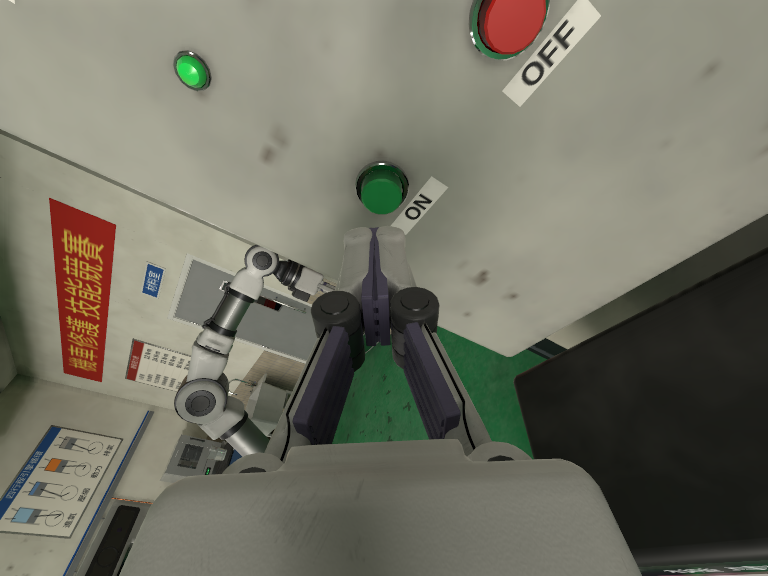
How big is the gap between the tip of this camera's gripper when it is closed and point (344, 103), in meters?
0.083

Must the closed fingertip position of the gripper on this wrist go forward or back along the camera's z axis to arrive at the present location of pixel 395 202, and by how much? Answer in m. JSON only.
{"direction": "forward", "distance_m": 0.044}

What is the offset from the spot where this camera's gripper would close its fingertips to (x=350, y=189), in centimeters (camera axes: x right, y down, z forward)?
(-1.6, -4.8, 5.4)

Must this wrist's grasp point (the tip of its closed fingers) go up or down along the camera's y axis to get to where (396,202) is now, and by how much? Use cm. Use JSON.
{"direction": "up", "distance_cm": 3.9}

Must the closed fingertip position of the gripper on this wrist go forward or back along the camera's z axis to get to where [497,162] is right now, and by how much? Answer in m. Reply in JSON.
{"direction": "forward", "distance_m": 0.040}

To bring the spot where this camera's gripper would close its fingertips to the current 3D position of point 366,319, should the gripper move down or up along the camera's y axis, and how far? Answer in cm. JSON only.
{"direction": "down", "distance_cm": 1.8}

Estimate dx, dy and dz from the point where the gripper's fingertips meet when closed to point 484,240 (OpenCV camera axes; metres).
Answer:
(0.067, -0.023, 0.078)

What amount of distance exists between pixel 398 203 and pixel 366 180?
21mm

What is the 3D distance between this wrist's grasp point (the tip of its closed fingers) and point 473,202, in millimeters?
90

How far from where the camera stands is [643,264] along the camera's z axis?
22.6 centimetres

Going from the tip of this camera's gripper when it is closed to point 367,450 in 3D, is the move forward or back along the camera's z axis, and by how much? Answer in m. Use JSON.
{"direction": "back", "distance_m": 0.076}

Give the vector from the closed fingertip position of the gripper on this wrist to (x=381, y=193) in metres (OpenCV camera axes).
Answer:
(0.002, -0.042, 0.041)

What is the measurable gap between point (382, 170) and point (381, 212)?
22 mm

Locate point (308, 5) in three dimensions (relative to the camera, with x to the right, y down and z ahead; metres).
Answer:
(-0.030, -0.111, 0.132)

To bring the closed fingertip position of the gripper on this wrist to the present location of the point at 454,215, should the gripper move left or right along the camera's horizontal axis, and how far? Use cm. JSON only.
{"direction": "right", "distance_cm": 4.5}

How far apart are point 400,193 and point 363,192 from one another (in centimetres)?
1.9

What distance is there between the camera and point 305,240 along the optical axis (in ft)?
0.712

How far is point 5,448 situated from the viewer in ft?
13.386

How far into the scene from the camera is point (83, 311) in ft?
11.487

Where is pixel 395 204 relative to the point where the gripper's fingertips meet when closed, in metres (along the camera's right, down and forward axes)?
(0.009, -0.038, 0.045)
